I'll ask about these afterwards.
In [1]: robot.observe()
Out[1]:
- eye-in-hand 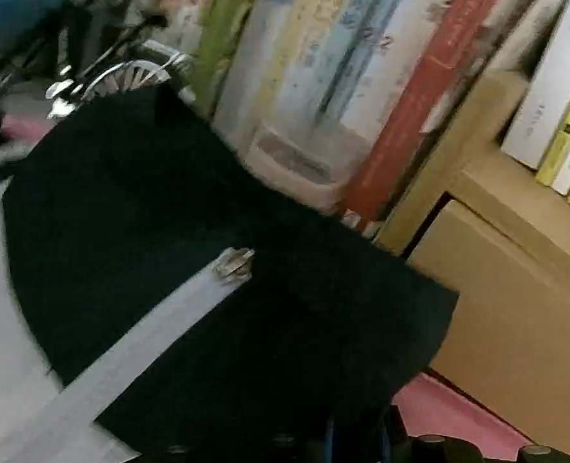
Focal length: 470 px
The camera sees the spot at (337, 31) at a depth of 8.8 in.
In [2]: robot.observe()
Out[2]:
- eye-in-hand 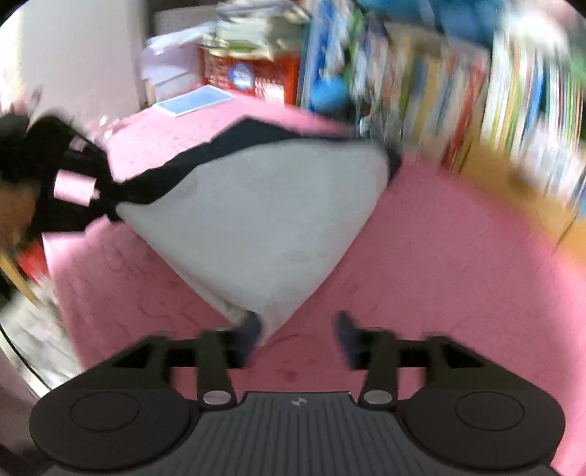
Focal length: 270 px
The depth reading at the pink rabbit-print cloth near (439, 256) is 11.5 in.
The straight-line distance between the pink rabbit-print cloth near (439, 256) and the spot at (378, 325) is 5.0 in.
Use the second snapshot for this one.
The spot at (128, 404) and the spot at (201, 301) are 7.6 in apart.
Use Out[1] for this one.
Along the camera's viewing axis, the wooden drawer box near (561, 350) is 6.8 in out.
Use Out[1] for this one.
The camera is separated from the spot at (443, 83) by 7.1 in.
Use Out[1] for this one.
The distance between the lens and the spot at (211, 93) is 10.6 in.
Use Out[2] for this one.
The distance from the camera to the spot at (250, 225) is 9.1 in.
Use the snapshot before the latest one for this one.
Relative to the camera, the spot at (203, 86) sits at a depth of 10.5 in.
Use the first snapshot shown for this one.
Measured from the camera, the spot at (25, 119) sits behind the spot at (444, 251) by 2.1 in.
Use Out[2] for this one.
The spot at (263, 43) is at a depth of 17.0 in.
